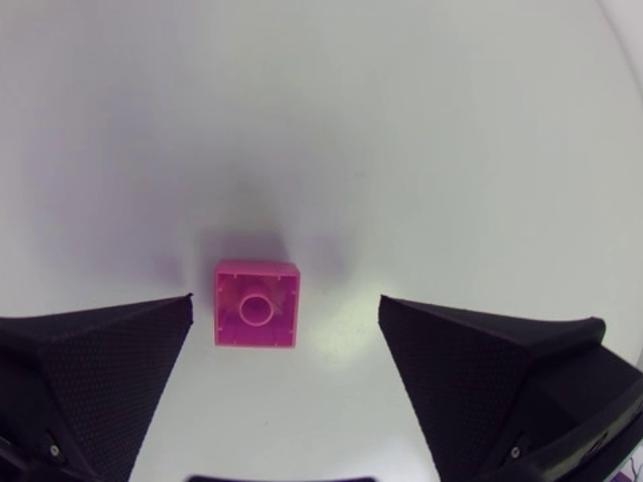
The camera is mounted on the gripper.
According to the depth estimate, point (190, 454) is 137 mm from the camera.
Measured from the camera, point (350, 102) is 130 mm away.
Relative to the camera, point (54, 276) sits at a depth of 109 mm.
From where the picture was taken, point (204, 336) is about 130 mm away.
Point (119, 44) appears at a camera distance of 101 mm.
